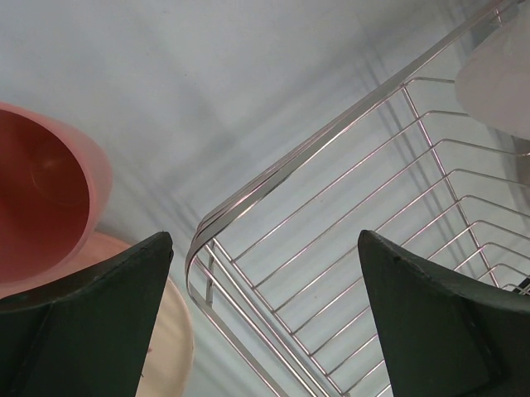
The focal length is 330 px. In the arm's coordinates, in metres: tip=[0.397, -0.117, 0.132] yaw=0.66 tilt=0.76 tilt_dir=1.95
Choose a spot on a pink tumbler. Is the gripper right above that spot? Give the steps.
Pink tumbler: pixel (41, 198)
Going straight down, the gripper lands at: (228, 195)
Gap right in the picture ≈ -0.131 m
Gap up in the picture ≈ 0.004 m
Picture right, in the arm's axes = (cos(yaw), sin(yaw)) = (cos(0.66), sin(0.66)) = (0.790, 0.613)
Picture up, in the arm's axes = (-sin(yaw), cos(yaw)) = (-0.613, 0.790)
Move = gap right · picture right + gap up · picture up = -0.131 · (0.790, 0.613) + 0.004 · (-0.613, 0.790) = (-0.106, -0.077) m
Goal = tip + move = (0.397, -0.117) + (-0.106, -0.077) = (0.291, -0.194) m
Distance to move = √((-0.106)² + (-0.077)²) = 0.131 m
Lined up (within 0.02 m)? 0.131 ≥ 0.02, so no
